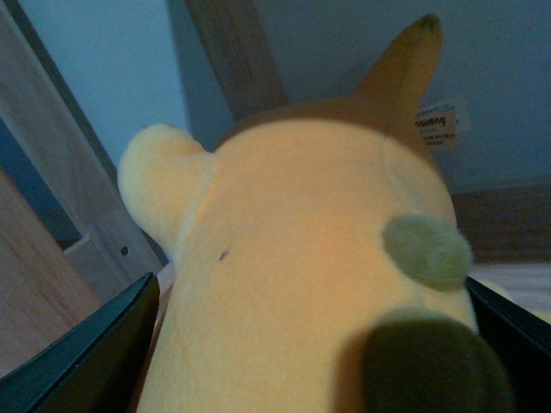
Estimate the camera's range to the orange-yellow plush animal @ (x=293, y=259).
Around 6.7 centimetres
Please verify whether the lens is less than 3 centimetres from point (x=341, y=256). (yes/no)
No
